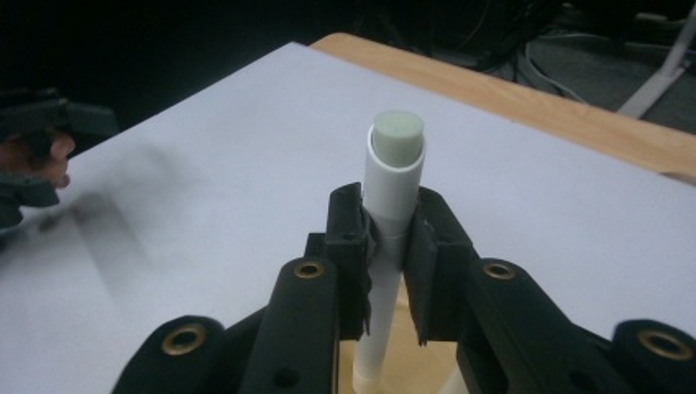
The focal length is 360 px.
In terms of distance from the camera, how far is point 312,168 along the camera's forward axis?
1.253 ft

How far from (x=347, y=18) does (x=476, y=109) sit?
1.309 meters

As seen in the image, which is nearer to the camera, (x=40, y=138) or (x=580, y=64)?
(x=40, y=138)

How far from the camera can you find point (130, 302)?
302 millimetres

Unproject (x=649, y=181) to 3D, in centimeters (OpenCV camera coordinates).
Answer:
(25.9, -1.3, 30.4)

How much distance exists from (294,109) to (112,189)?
0.775ft

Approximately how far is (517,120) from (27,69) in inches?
37.66

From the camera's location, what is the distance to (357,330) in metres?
0.080

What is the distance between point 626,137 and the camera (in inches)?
14.53

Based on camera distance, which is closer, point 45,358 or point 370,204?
point 370,204

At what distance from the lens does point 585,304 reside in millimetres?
243

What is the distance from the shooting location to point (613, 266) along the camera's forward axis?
258 mm

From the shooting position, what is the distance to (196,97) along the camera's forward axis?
52.9 centimetres

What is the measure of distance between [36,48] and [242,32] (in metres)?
0.541

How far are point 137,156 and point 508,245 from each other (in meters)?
0.437

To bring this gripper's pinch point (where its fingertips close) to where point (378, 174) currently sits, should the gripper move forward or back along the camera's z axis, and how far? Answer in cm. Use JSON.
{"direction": "back", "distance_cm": 3.0}

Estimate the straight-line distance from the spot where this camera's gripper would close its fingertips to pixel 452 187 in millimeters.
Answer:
238

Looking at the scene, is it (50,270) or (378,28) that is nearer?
(50,270)

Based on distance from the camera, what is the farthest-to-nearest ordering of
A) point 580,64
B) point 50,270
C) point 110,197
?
1. point 580,64
2. point 110,197
3. point 50,270

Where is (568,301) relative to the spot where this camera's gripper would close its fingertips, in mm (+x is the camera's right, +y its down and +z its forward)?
(145, 66, 134)

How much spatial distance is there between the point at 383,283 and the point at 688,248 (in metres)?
0.285

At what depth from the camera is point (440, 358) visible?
234mm

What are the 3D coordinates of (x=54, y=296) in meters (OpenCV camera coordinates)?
(-0.264, 0.090, 0.320)

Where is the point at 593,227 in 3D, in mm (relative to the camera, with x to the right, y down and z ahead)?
(196, 25, 282)

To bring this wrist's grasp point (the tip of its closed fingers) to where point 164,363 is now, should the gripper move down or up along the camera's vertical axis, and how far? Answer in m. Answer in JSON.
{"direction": "down", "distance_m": 0.017}

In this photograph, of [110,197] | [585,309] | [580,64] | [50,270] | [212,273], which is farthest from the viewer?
[580,64]

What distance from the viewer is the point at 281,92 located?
0.500 m
